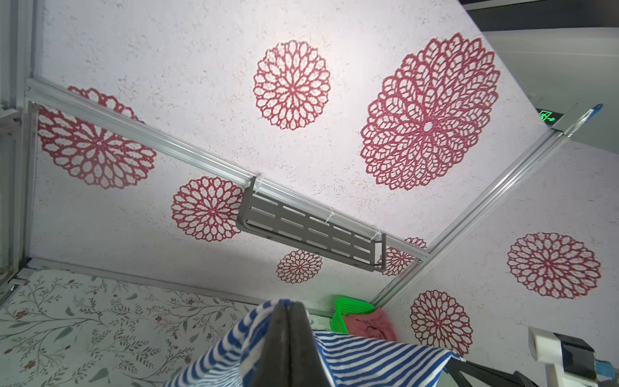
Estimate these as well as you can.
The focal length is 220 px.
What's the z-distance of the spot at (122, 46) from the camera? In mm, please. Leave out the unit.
375
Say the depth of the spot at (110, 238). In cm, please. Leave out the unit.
56.7
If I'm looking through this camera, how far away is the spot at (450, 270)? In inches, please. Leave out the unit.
31.8
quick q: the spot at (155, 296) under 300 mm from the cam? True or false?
false
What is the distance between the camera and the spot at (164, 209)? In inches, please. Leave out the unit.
21.9
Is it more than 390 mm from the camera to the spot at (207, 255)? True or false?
true
